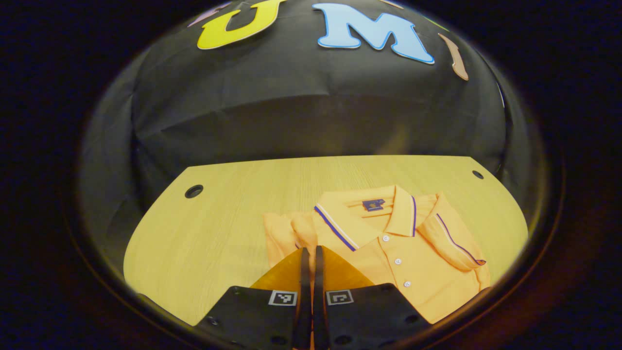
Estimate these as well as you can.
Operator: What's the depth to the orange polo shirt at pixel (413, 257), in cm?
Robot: 14.6
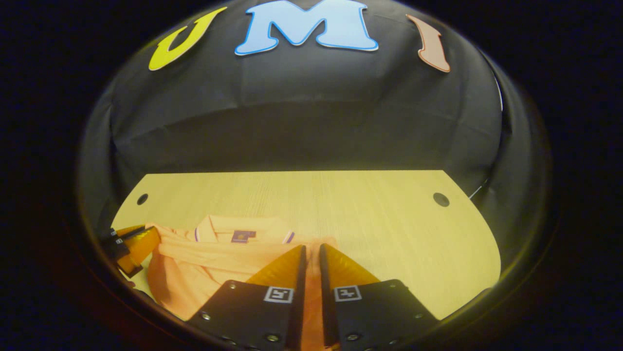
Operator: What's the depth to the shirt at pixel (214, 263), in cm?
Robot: 16.5
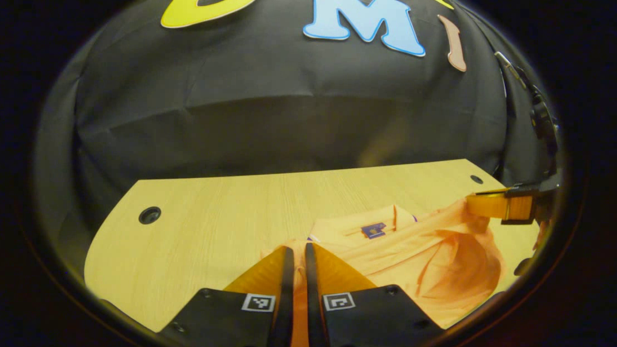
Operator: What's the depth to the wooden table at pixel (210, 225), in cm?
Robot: 25.1
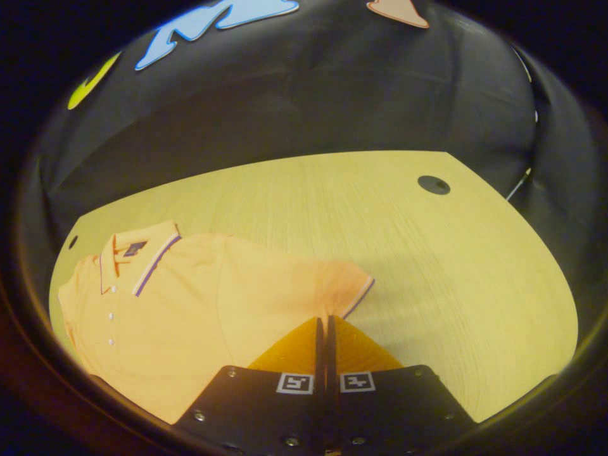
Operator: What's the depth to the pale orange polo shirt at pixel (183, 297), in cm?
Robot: 16.9
